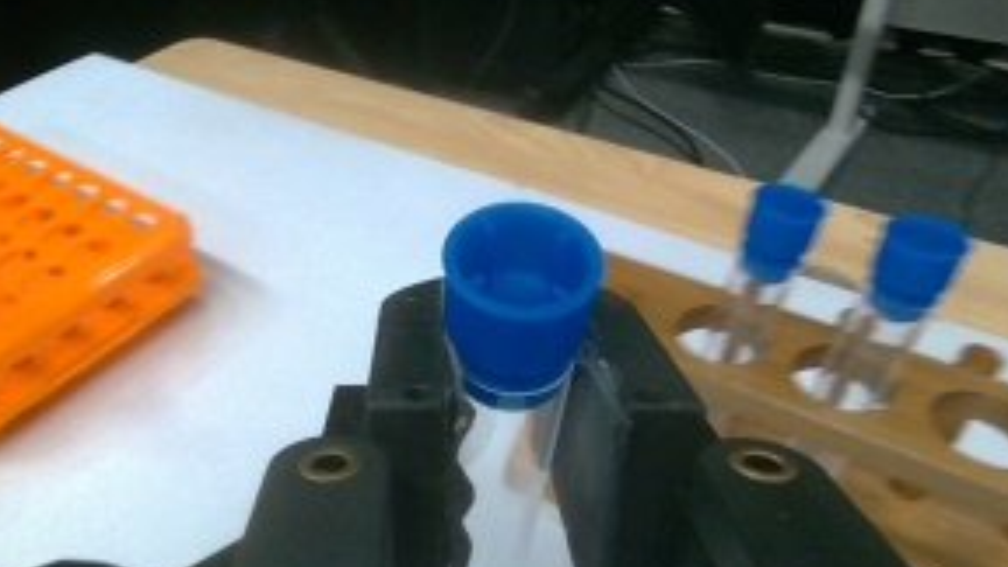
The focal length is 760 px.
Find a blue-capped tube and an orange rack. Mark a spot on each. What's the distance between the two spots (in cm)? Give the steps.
Blue-capped tube: pixel (925, 243), depth ≈ 15.6 cm
Orange rack: pixel (47, 253), depth ≈ 31.6 cm
Gap in the image plane ≈ 26.1 cm
Depth gap = 31.6 - 15.6 = 16.0 cm
Straight-line distance = √(gap in the image plane² + depth gap²) = √(26.1² + 16.0²) = 30.6 cm
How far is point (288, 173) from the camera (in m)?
0.443
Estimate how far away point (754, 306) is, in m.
0.184
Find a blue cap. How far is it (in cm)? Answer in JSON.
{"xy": [523, 253], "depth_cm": 7.0}
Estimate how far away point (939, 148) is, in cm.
151.3
